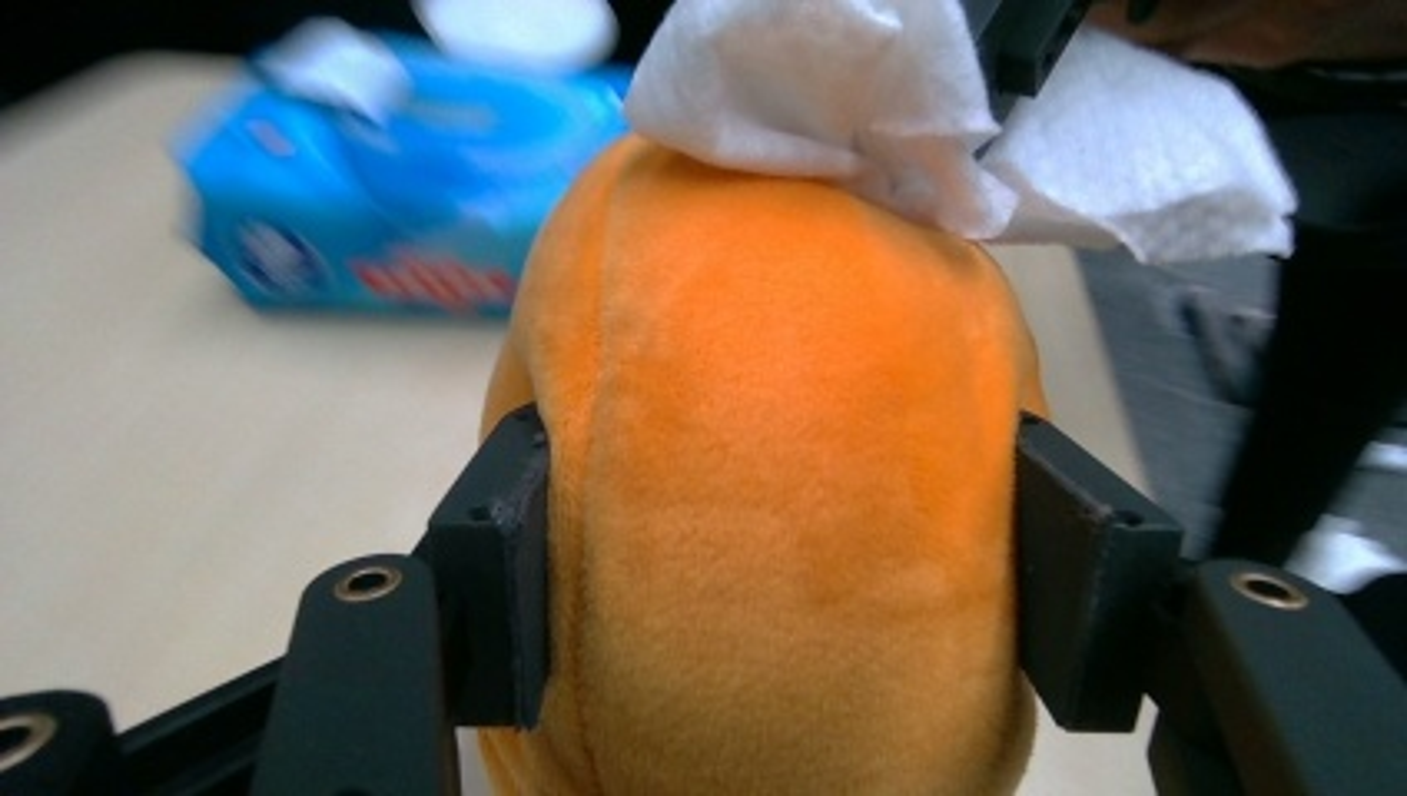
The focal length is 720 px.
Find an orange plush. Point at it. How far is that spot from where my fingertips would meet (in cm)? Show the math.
Where the fingertips would meet: at (769, 439), depth ≈ 11.2 cm
Orange plush: at (768, 353), depth ≈ 7.8 cm
Ahead = object depth − fingertip depth = 7.8 − 11.2 = -3.4 cm
Right of the fingertips ≈ -0.3 cm
Down from the fingertips ≈ -1.1 cm
Total distance = √(ahead² + right² + down²) = √((-3.4)² + (-0.3)² + (-1.1)²) = 3.6 cm
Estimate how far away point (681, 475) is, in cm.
7.6
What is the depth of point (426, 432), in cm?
25.1
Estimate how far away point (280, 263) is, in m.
0.273
